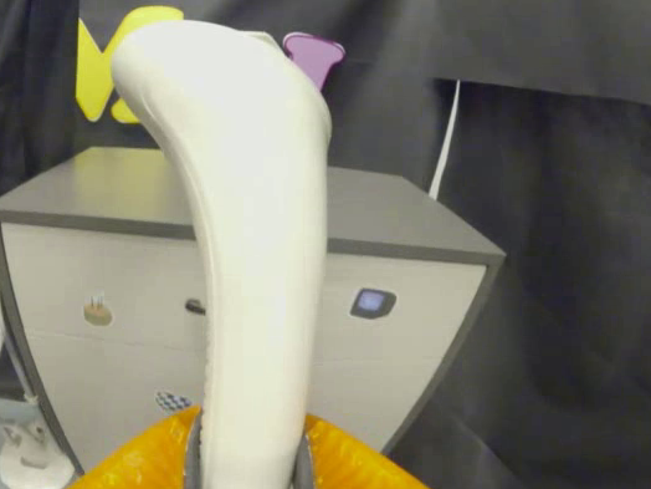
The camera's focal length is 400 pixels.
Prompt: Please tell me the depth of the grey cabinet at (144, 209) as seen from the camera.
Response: Maybe 36.0 cm.

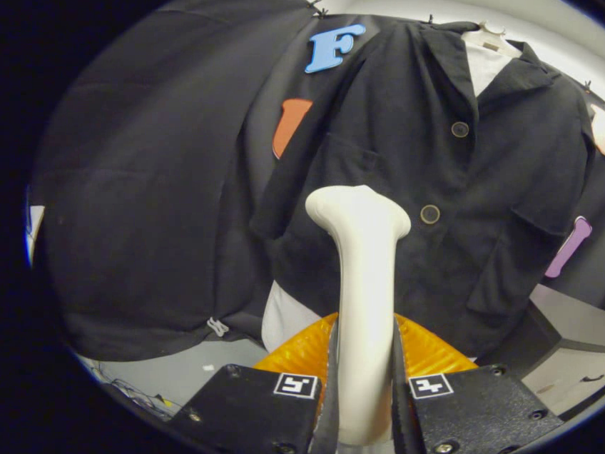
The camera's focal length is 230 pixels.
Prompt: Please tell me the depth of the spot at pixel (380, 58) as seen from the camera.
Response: Maybe 23.9 cm.

